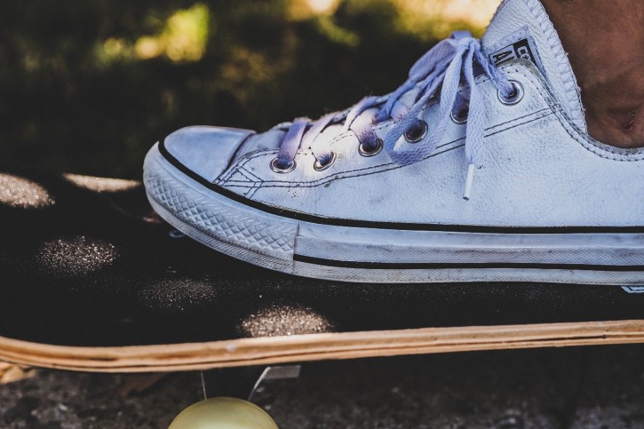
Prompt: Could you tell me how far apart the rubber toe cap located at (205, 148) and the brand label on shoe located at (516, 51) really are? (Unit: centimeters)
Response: 14.9

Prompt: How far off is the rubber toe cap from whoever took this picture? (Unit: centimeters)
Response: 51.4

